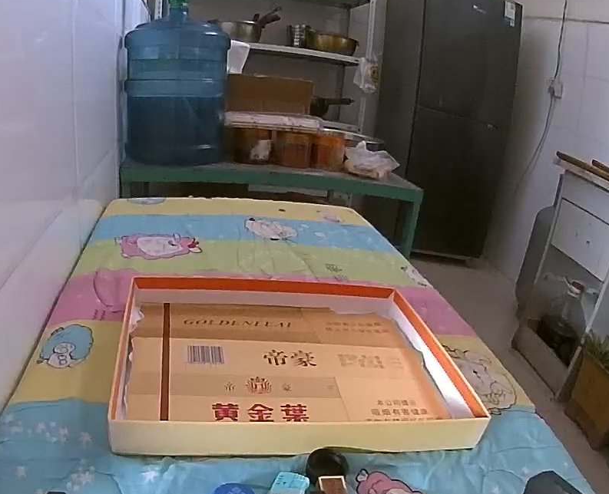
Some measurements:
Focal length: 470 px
Question: So how far is the shallow orange-rimmed box at (x=302, y=438) from the spot at (x=474, y=284)? Report lengths in millimeters. Answer in JSON.
Answer: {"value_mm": 2139}

Question: depth check: the shallow orange-rimmed box at (x=302, y=438) vs the dark fridge at (x=451, y=112), which is farther
Answer in JSON.
Answer: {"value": "dark fridge"}

Question: How far apart are the dark fridge at (x=451, y=112) and the spot at (x=159, y=294) in real space, point to point? Report lengths in millimeters. Answer in JSON.
Answer: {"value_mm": 2069}

Question: I'd like the distance from the camera to the spot at (x=386, y=203). Report lengths in millimeters. Answer in JSON.
Answer: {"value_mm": 2490}

Question: Compute the depth of the spot at (x=77, y=413) in camera coordinates. Report lengths in millimeters. Answer in JSON.
Answer: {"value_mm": 310}

Question: Say the depth of the spot at (x=405, y=19). Report lengths in millimeters. Answer in JSON.
Answer: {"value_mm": 2138}

Question: What distance separates the spot at (x=306, y=252) from the camera? Report lengths in millimeters. Answer in JSON.
Answer: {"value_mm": 712}

